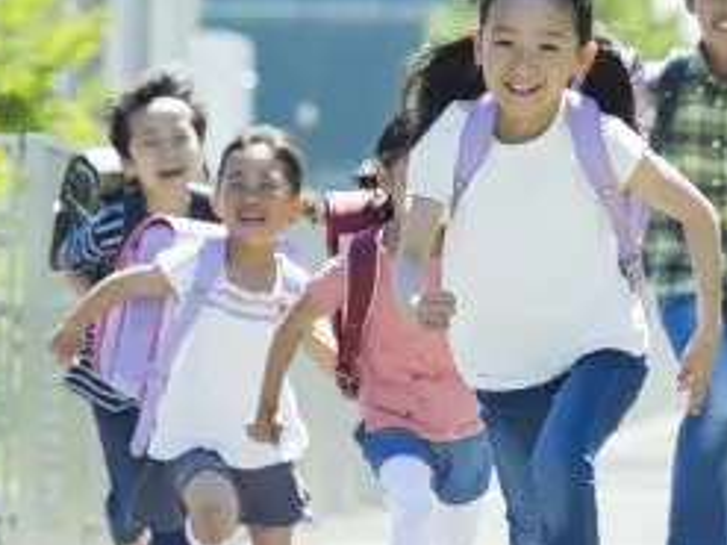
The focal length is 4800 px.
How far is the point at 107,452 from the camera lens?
1464 cm

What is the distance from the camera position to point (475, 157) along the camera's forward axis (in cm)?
993

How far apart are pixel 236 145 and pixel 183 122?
156 centimetres

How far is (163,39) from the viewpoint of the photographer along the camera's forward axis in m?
47.2

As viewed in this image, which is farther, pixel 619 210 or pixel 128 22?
pixel 128 22

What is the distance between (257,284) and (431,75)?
8.62 ft

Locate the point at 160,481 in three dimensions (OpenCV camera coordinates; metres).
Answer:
(-0.56, 0.57, 13.25)

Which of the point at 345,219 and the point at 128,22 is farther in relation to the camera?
the point at 128,22

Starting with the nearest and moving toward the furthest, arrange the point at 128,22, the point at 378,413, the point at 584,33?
the point at 584,33, the point at 378,413, the point at 128,22

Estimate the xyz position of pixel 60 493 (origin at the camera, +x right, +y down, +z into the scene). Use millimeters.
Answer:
(-1069, 778, 17008)

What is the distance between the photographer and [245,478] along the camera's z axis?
12840mm

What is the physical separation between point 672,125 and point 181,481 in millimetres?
1696

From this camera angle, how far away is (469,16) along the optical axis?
61.7 metres

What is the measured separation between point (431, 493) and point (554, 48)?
228 centimetres

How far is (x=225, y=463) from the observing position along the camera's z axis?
12919 mm

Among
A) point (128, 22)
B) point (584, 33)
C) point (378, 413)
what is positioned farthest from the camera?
point (128, 22)

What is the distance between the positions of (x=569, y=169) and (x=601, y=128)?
12cm

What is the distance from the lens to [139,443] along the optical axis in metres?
13.3

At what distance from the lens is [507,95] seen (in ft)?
32.3

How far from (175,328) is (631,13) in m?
48.8

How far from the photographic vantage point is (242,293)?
42.5 ft

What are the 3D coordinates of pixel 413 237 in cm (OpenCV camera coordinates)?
(10, -7, 996)
